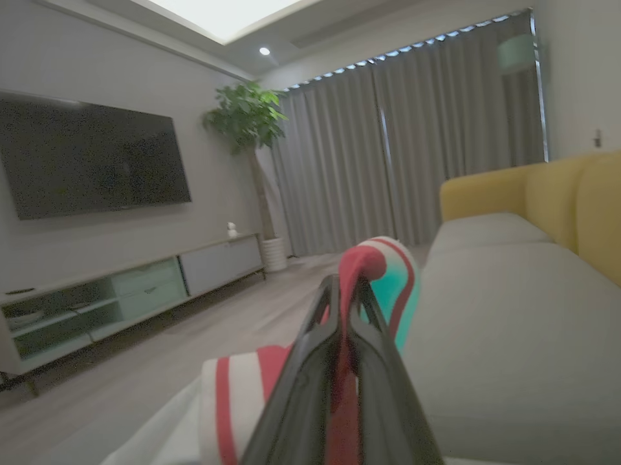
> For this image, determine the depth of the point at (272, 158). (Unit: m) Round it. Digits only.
4.20
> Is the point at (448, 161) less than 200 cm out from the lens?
No
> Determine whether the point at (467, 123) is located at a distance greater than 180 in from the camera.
No
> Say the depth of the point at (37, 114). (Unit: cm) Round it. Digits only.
200
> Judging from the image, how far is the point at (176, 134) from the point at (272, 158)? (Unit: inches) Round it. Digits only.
56
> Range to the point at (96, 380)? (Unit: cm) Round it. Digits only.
162
